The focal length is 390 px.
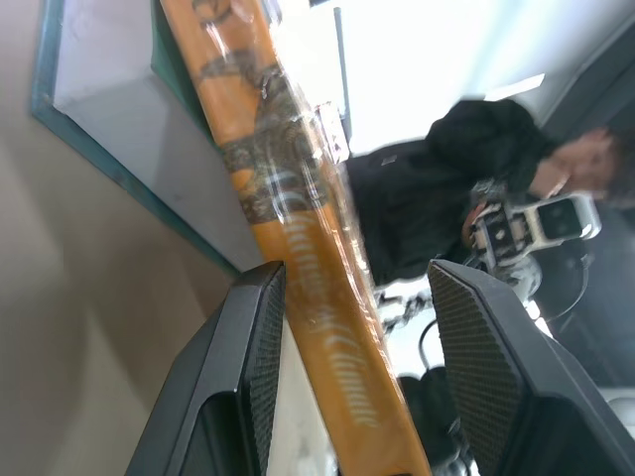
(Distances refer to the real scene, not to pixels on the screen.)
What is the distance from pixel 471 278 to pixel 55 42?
0.119 metres

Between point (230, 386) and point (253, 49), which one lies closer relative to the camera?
point (230, 386)

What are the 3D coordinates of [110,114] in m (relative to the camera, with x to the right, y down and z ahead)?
(-0.054, -0.033, 0.101)

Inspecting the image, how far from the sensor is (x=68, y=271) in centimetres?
8.8

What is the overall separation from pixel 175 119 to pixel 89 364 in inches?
2.52

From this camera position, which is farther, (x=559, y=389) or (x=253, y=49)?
(x=253, y=49)

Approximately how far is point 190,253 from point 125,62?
65 millimetres

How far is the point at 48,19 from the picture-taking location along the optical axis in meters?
0.099

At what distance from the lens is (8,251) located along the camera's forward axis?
0.074 meters

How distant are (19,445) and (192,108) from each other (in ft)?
0.271

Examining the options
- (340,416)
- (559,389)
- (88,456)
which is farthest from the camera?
(340,416)

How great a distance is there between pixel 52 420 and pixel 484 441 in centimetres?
8.2

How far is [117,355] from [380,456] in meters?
0.081

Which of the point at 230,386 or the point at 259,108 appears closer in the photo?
the point at 230,386

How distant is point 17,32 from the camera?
0.296 feet

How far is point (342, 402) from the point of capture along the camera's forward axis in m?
0.114

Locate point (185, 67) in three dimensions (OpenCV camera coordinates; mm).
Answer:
(-35, -46, 104)

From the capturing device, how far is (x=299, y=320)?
0.111 metres

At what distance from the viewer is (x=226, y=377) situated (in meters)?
0.063

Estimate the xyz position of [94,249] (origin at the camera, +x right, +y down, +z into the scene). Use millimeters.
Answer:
(-55, 2, 97)

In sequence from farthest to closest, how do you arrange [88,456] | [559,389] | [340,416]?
[340,416], [88,456], [559,389]

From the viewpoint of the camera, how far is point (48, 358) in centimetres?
7.7

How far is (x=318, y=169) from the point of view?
107mm
